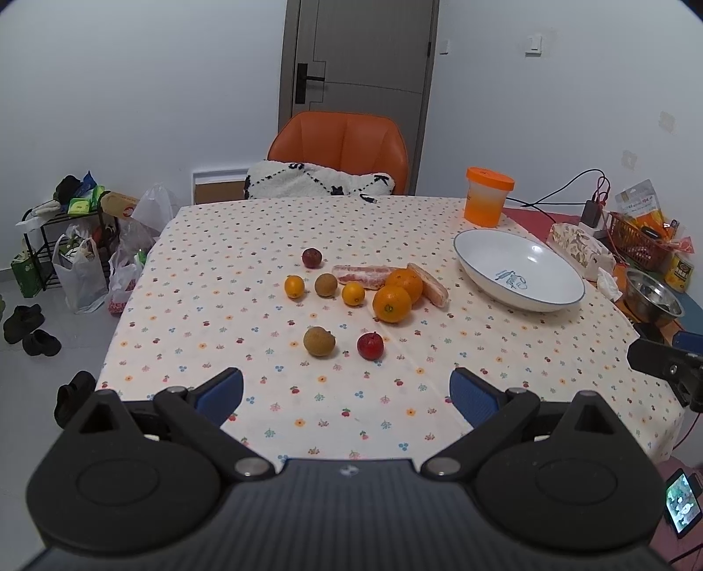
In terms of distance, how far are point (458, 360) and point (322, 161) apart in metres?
0.938

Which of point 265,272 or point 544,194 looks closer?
point 265,272

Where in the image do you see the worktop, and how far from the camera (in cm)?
[211,229], 50.0 cm

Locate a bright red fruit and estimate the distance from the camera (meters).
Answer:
(370, 346), 0.288 meters

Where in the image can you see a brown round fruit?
(326, 284)

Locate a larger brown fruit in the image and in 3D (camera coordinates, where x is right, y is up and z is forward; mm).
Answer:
(320,341), at (-25, -42, 284)

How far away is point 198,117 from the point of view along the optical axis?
141.5 cm

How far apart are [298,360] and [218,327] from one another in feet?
0.304

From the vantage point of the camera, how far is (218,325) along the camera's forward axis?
313 mm

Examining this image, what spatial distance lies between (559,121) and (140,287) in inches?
52.05

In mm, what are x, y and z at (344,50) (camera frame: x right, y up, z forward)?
(-23, 1312, 1415)

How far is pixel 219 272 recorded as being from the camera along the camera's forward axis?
15.50 inches

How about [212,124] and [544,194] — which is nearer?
[544,194]

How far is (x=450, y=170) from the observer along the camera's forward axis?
1623 millimetres

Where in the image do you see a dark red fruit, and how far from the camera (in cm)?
(312,257), 40.8 cm

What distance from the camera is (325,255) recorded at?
449 millimetres

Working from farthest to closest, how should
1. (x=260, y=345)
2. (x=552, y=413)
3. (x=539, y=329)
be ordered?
(x=539, y=329) → (x=260, y=345) → (x=552, y=413)

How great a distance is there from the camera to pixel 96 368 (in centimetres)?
108.8

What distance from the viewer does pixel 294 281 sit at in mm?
355

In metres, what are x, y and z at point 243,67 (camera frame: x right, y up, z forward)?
(-0.545, 1.173, 1.338)

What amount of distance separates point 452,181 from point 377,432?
1650 mm

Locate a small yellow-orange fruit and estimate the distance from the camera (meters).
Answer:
(353, 293), 0.350 meters

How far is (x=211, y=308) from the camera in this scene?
333 mm
